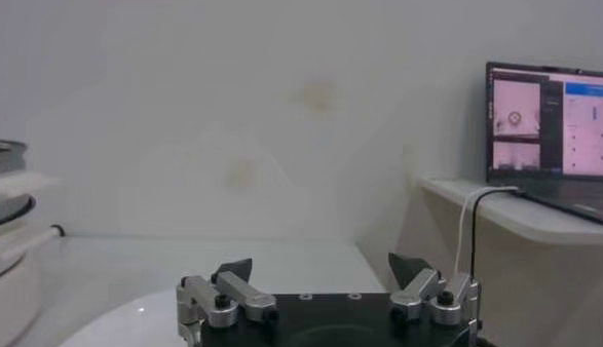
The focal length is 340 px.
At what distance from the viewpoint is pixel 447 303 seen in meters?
0.148

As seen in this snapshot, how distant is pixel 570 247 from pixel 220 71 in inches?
35.19

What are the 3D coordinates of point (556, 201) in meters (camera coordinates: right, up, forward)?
(0.399, -0.044, 0.517)

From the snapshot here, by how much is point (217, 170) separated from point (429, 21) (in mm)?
547

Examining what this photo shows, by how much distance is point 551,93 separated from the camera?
2.341 ft

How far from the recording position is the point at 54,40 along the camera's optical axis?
2.173ft

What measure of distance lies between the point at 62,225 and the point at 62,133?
18.8 cm

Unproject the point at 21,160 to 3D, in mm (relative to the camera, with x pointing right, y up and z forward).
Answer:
(-325, 15, 394)

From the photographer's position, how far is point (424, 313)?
15.0 cm

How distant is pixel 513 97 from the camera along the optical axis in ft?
2.302

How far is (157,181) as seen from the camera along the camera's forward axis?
708mm

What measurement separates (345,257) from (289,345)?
1.846 ft

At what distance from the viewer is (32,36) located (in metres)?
0.658

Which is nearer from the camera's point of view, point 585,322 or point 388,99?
point 388,99

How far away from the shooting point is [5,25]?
65.2 centimetres

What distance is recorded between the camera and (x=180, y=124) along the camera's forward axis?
2.293ft

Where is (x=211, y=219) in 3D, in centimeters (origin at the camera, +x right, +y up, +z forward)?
(-19.4, -9.9, 72.8)

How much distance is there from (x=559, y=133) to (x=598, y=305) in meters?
0.469

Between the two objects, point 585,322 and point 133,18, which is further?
point 585,322

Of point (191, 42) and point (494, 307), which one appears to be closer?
point (191, 42)

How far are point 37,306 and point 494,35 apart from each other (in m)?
0.938
